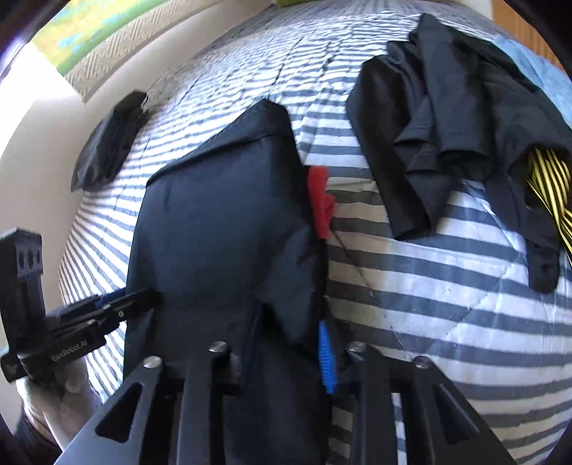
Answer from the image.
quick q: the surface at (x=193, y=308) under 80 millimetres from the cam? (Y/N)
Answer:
N
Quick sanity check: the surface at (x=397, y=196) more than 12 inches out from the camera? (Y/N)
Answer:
N
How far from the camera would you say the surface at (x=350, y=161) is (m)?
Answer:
Looks like 0.157 metres.
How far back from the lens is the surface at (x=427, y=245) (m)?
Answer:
I'd estimate 0.117 metres.
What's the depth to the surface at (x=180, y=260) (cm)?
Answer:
14.0 centimetres or so.
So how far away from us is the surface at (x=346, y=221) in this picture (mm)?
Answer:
Approximately 141 millimetres.
